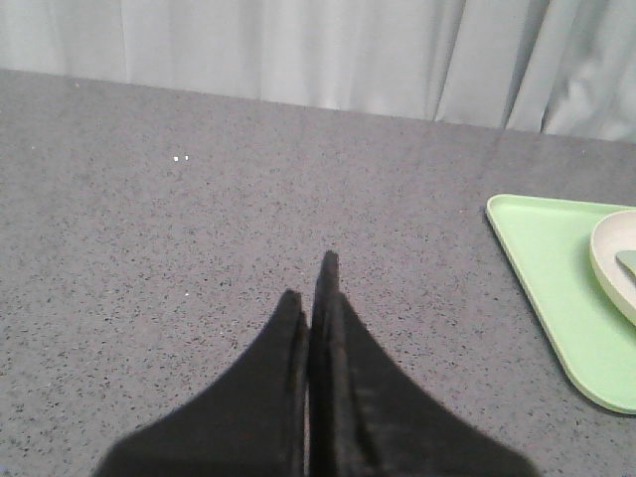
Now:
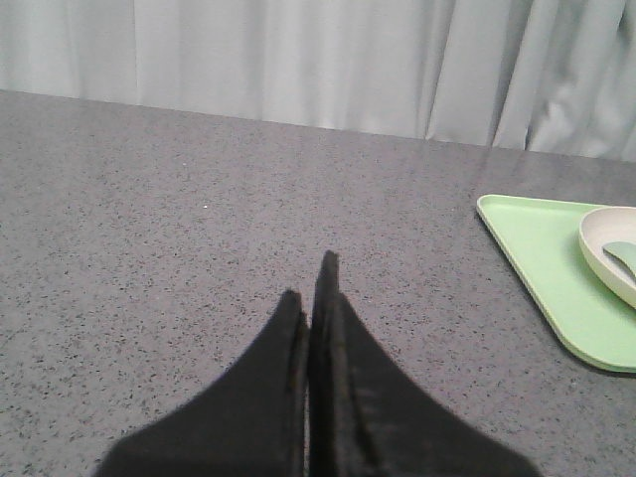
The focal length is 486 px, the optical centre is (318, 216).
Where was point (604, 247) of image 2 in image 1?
[617, 256]
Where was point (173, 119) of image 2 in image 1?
[165, 101]
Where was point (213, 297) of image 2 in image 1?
[203, 328]
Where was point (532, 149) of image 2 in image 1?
[548, 132]
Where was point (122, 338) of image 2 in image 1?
[106, 382]
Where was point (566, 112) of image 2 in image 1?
[587, 92]
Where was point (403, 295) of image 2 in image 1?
[405, 321]
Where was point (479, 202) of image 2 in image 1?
[488, 204]
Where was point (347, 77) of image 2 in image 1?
[351, 53]
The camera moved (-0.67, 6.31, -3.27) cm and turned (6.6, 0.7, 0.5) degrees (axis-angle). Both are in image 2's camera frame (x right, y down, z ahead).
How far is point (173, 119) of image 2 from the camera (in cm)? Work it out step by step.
In image 1: (165, 101)
Lens distortion: small
Without the rotation = (165, 101) rotated by (-6.6, -0.7, -0.5) degrees = (161, 160)
Parallax in y = 160 - 119 = 41 px
Pixels from centre = 160 - 216 = -56 px
Depth = (focal length * move down - pixels from centre * move ahead) / parallax = (486 * 6.31 - (-56) * (-3.27)) / 41 = (3066.66 - 183.12) / 41 = 2883.54 / 41 = 70.3 cm
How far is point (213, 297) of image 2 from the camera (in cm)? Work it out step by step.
In image 1: (203, 328)
Lens distortion: small
Without the rotation = (203, 328) rotated by (-6.6, -0.7, -0.5) degrees = (194, 390)
Parallax in y = 390 - 297 = 93 px
Pixels from centre = 390 - 216 = 174 px
Depth = (focal length * move down - pixels from centre * move ahead) / parallax = (486 * 6.31 - 174 * (-3.27)) / 93 = (3066.66 - (-568.98)) / 93 = 3635.64 / 93 = 39.1 cm
